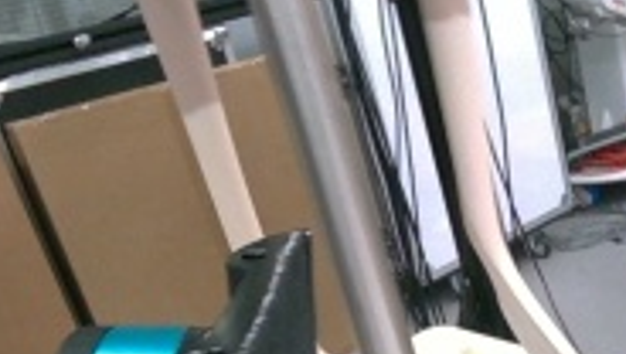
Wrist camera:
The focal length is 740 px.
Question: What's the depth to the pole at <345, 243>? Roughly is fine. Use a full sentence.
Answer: The distance from the camera to the pole at <345, 243> comes out to 0.2 m.

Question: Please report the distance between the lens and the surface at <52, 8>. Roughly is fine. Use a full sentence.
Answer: The camera sees the surface at <52, 8> at a depth of 2.8 m.

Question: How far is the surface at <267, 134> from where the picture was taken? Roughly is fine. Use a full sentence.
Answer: From the viewpoint of this photo, the surface at <267, 134> is 2.0 m away.

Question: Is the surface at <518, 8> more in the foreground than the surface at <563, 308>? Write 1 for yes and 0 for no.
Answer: 0

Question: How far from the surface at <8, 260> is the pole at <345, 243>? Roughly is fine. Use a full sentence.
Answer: As the crow flies, the pole at <345, 243> to the surface at <8, 260> is 1.7 m.

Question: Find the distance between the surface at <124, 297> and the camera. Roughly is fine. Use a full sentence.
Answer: The surface at <124, 297> sits 1.9 m from the camera.

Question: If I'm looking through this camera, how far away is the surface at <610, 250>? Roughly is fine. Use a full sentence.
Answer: The camera sees the surface at <610, 250> at a depth of 2.3 m.

